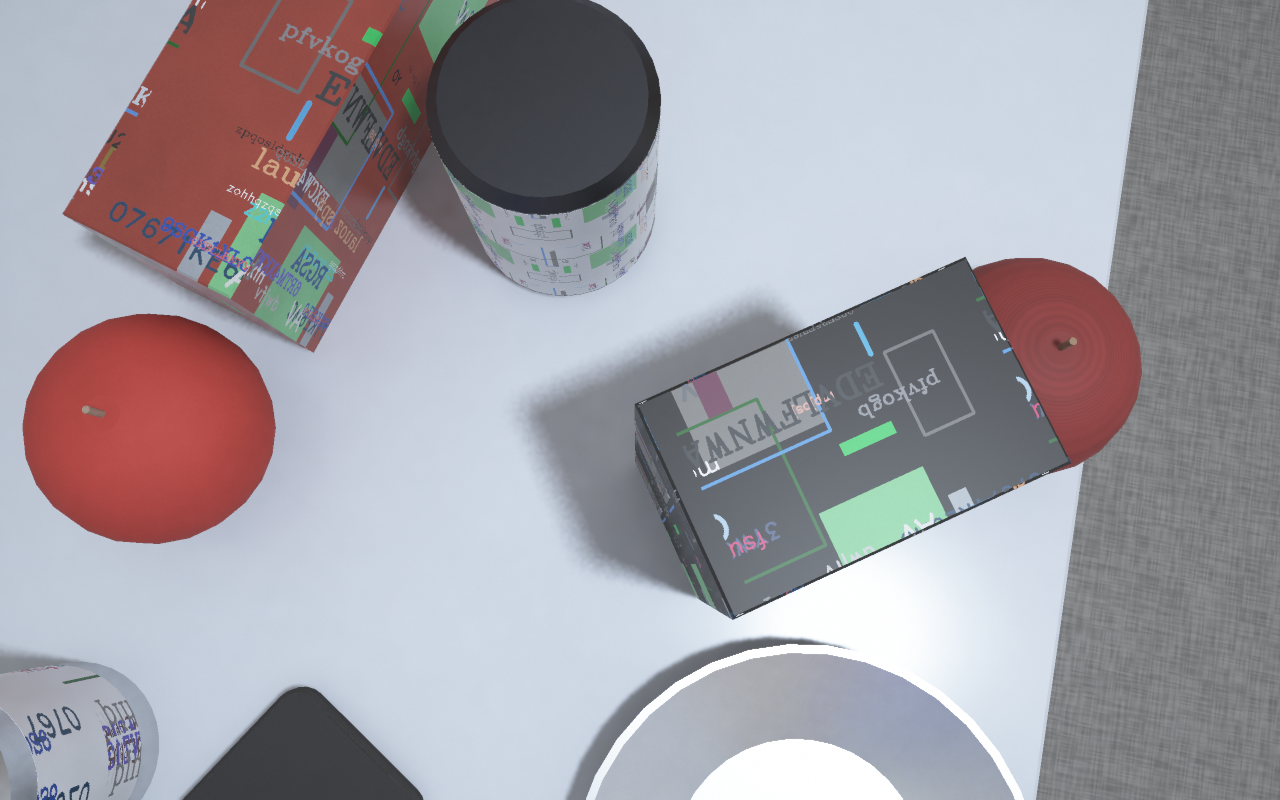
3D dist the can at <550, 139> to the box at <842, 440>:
0.134 meters
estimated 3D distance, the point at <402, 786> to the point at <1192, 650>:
0.930 meters
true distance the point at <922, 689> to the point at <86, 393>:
0.307 meters
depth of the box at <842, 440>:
0.267 meters
